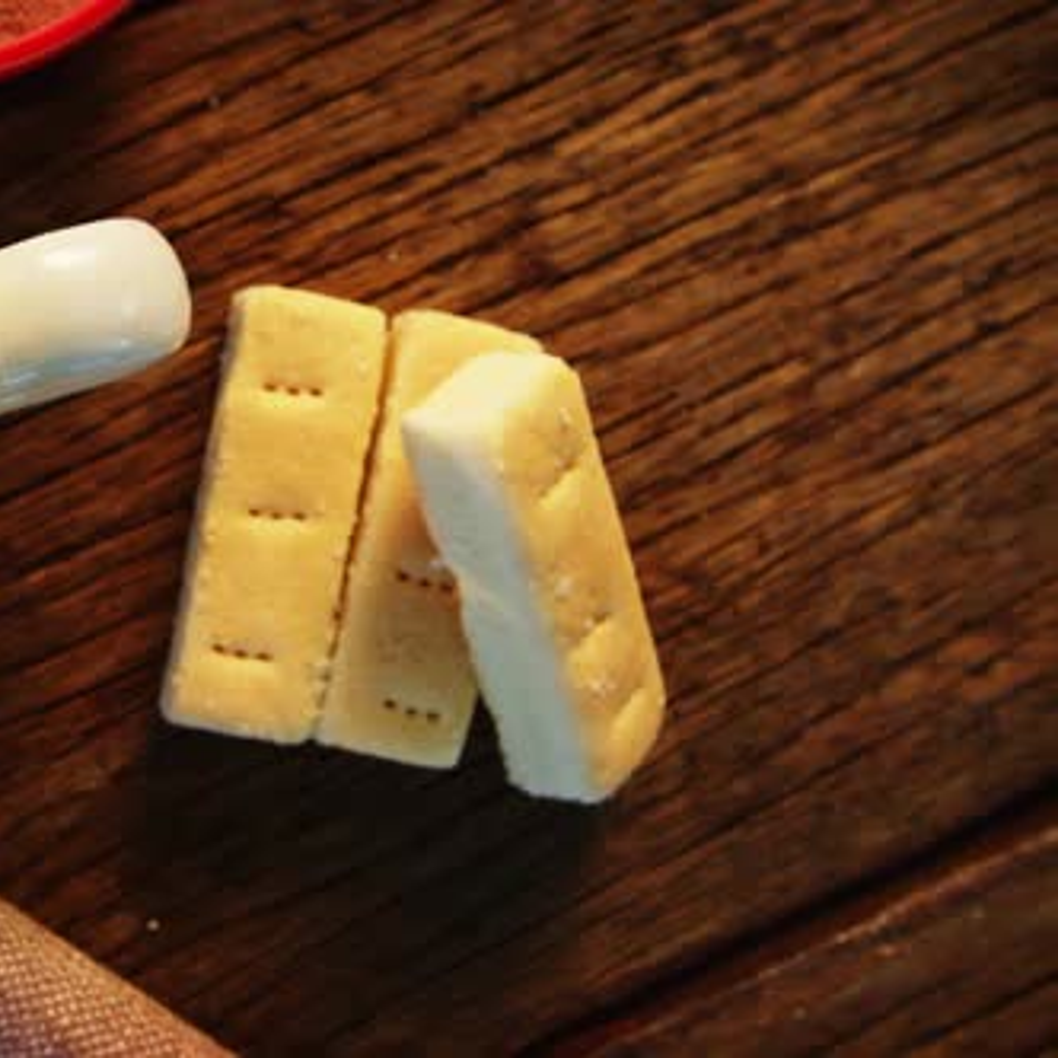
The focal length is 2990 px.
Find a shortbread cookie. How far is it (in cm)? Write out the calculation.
Location: (275, 514)
Endpoints: (234, 734), (317, 294)
Span in the image = √((317 − 234)² + (734 − 294)²) = 448 px
Real span ≈ 7.1 cm
Depth = focal length × real span ÷ span in the image = 2990 × 7.1 ÷ 448 = 47.4 cm
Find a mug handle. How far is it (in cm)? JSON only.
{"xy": [78, 310], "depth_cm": 40.3}
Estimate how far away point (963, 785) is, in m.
0.50
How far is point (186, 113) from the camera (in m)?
0.49
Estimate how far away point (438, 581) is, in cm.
47.6
